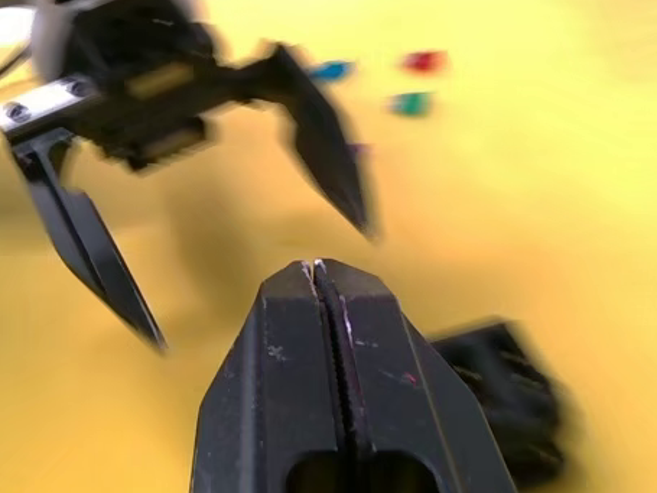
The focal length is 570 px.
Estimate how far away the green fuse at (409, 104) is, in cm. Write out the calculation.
Real size ≈ 2.0 cm
Edges: (392, 104), (429, 104)
Apparent size = 429 - 392 = 37 px
Distance = focal length · real size / apparent size = 570 · 2.0 / 37 = 30.8 cm
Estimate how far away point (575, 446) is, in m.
0.17
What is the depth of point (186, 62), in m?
0.19
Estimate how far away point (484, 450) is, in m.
0.06
